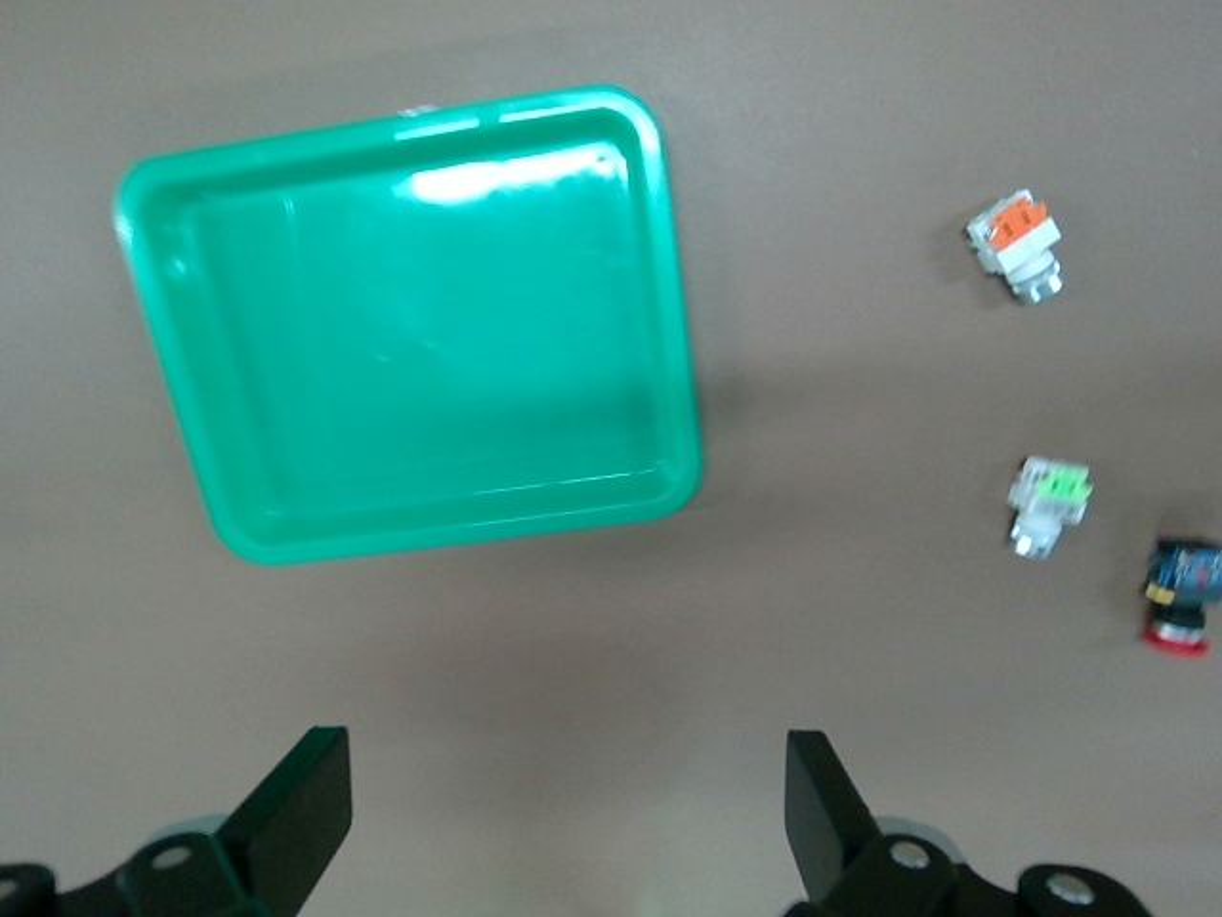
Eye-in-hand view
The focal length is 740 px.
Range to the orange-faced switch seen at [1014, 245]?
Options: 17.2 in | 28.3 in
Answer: 17.2 in
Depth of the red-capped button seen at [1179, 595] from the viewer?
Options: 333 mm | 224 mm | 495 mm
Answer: 495 mm
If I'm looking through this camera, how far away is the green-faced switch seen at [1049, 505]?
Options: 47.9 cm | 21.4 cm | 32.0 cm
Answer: 47.9 cm
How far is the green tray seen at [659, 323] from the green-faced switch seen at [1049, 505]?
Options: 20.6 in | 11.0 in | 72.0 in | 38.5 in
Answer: 11.0 in
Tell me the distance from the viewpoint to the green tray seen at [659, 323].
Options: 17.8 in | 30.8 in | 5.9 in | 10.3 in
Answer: 17.8 in
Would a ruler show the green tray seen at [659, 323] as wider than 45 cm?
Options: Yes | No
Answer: No
